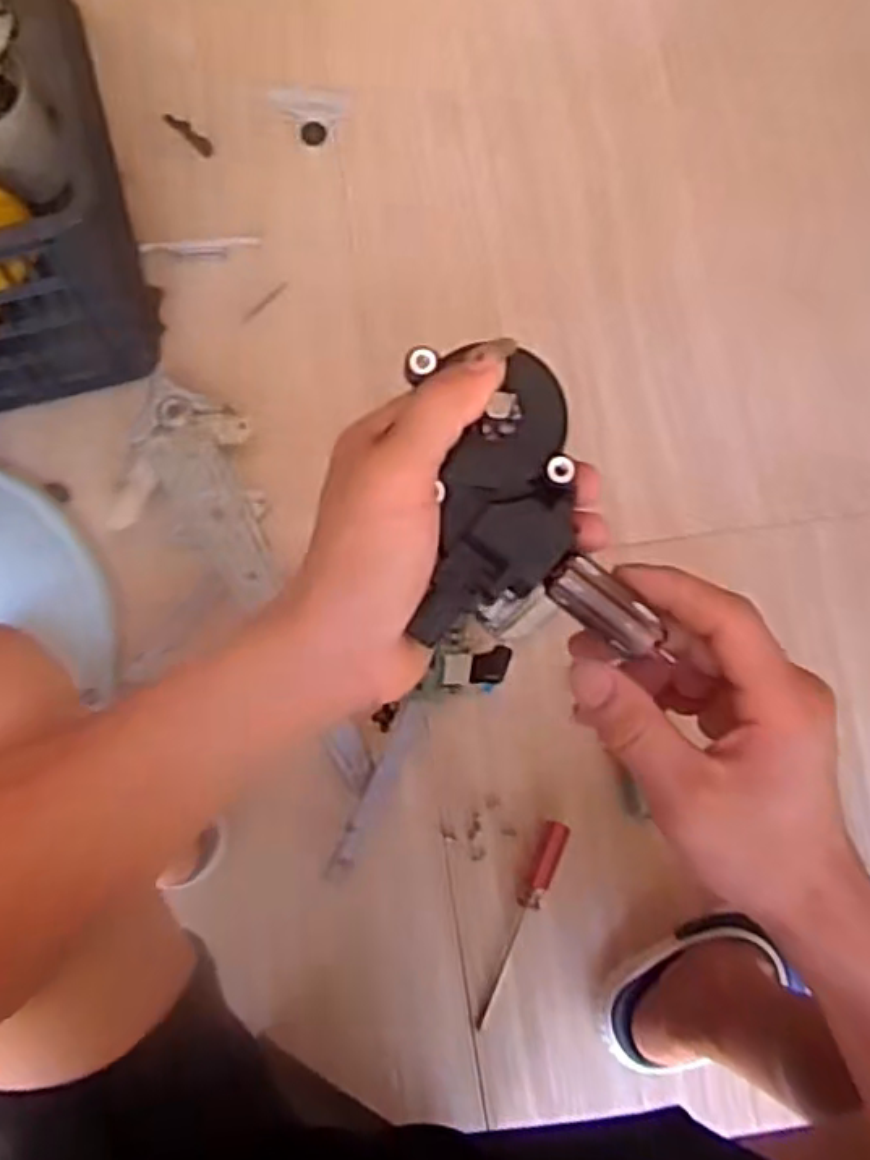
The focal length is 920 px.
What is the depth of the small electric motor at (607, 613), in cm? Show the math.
Edge pixels: (558, 572), (670, 659)
Physical span across the view ~ 5.2 cm
Span in pixels = sqrt((670 - 558)**2 + (659 - 572)**2) = 142 px
Depth = focal length * physical span / span in pixels = 920 * 5.2 / 142 = 33.7 cm
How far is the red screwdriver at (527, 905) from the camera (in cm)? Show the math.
Edge pixels: (555, 819), (484, 1029)
Physical span across the view ~ 20.7 cm
Span in pixels = sqrt((555 - 484)**2 + (1029 - 819)**2) = 222 px
Depth = focal length * physical span / span in pixels = 920 * 20.7 / 222 = 85.8 cm
